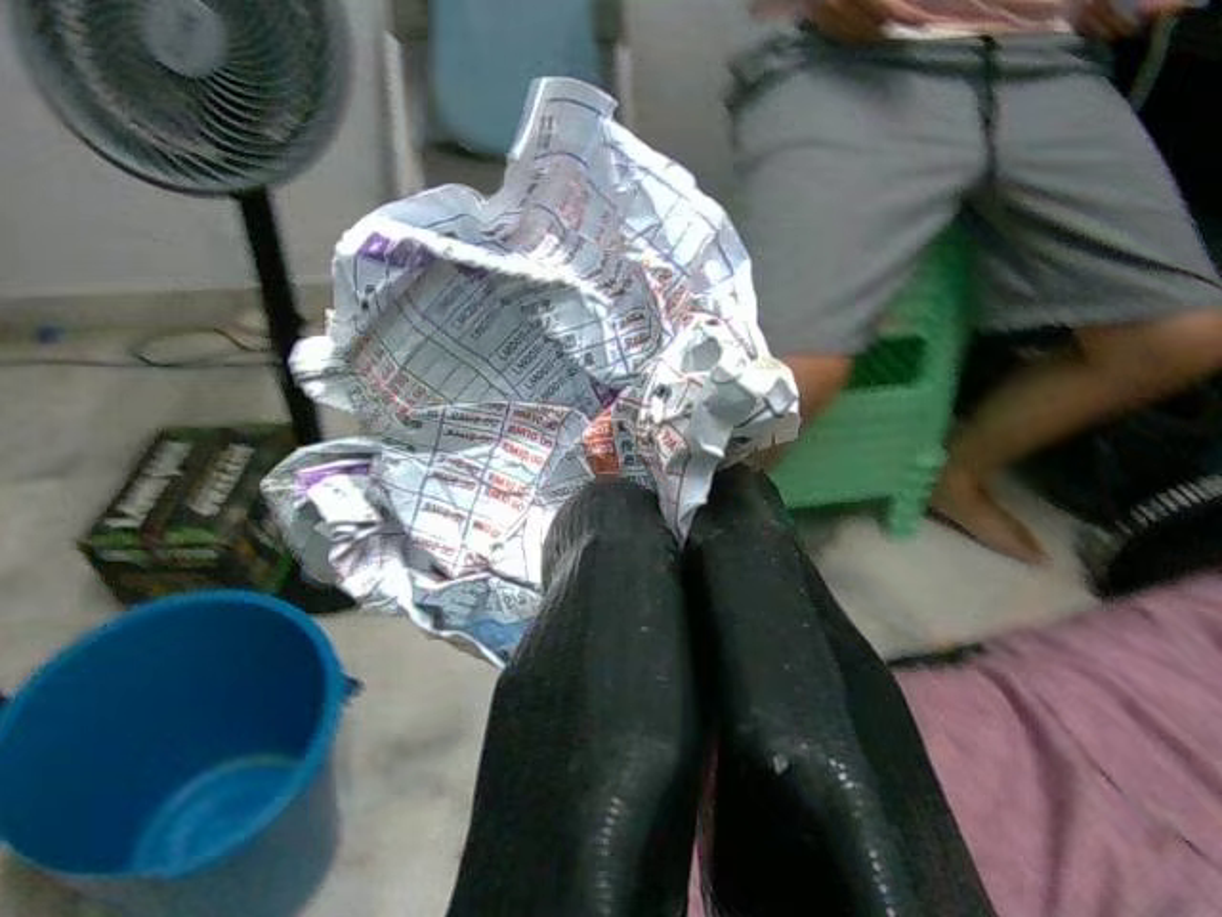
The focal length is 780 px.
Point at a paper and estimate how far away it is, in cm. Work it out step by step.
Pixel: (545, 335)
Edge pixels: (298, 553), (725, 218)
Size in pixels = √((725 − 298)² + (553 − 218)²) = 543 px
Real size ≈ 8.0 cm
Distance = focal length × real size ÷ size in pixels = 780 × 8.0 ÷ 543 = 11.5 cm
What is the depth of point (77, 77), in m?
0.646
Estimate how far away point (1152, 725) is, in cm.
43.8
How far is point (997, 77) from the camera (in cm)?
78.9
